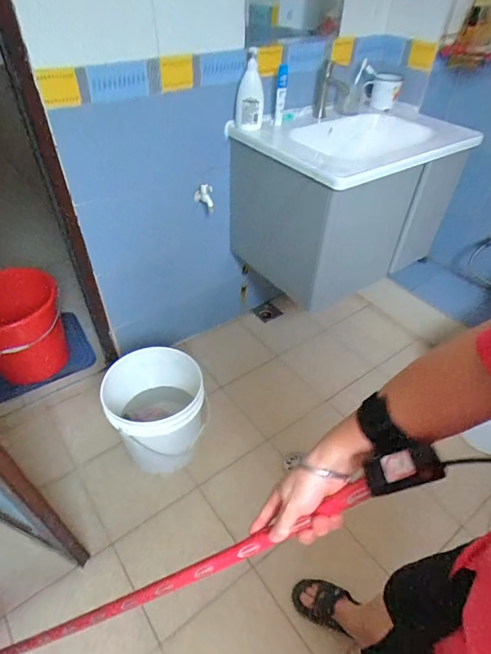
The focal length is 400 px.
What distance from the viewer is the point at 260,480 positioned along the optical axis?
131.6 cm

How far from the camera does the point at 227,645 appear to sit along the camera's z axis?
39.49 inches

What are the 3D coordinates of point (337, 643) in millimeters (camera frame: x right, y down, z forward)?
(239, 817, 1007)

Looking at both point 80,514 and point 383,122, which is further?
point 383,122

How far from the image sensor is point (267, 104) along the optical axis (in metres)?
1.322

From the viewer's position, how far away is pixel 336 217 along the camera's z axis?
4.997 ft

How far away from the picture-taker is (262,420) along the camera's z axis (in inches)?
60.33

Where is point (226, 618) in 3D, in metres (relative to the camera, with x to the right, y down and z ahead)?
(-0.049, 0.773, 1.037)

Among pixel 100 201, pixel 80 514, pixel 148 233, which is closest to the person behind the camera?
pixel 80 514

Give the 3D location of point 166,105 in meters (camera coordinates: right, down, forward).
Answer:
(-0.235, -0.661, 1.197)

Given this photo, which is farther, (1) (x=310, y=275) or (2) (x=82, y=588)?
(1) (x=310, y=275)

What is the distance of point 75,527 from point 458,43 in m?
2.159

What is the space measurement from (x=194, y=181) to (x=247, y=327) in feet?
2.403

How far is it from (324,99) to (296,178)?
43.4 cm

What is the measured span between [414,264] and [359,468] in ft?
5.360

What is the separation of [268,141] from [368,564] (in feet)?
4.150

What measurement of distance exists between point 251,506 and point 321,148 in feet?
4.582

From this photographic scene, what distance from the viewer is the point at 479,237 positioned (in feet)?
5.635

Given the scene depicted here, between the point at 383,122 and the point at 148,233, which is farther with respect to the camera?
the point at 148,233

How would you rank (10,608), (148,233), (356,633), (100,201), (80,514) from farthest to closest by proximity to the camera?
(148,233), (100,201), (80,514), (10,608), (356,633)

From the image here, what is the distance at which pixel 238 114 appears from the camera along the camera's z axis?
121.6 centimetres

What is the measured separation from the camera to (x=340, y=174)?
106.5 cm

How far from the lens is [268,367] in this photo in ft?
5.574
